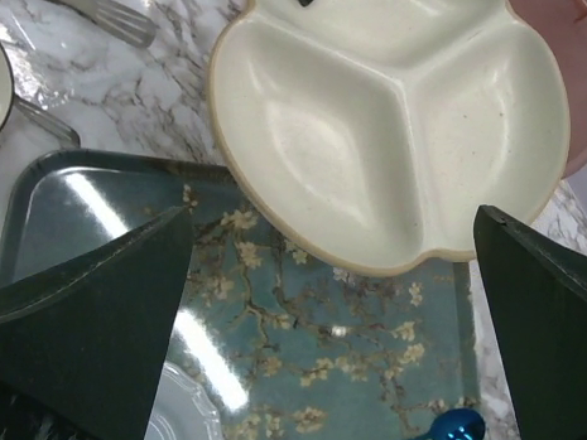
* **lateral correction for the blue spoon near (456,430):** right
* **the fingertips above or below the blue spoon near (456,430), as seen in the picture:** above
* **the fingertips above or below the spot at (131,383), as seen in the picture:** above
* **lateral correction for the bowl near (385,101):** right
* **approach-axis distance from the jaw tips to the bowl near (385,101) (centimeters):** 12.4
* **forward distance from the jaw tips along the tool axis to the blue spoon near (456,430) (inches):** 0.9
